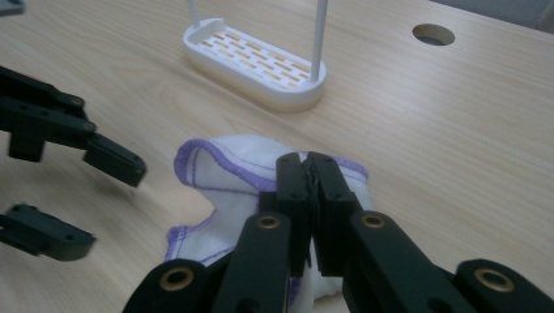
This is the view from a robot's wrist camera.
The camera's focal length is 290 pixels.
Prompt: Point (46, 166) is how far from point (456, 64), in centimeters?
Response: approximately 41.4 cm

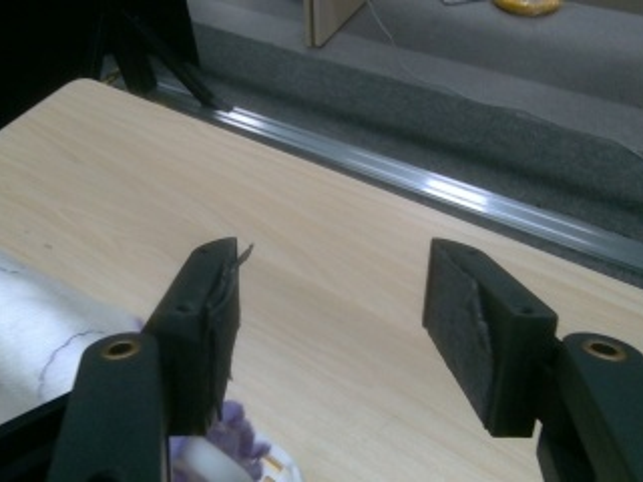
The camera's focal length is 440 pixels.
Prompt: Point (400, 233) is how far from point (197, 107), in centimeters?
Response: approximately 127.1 cm

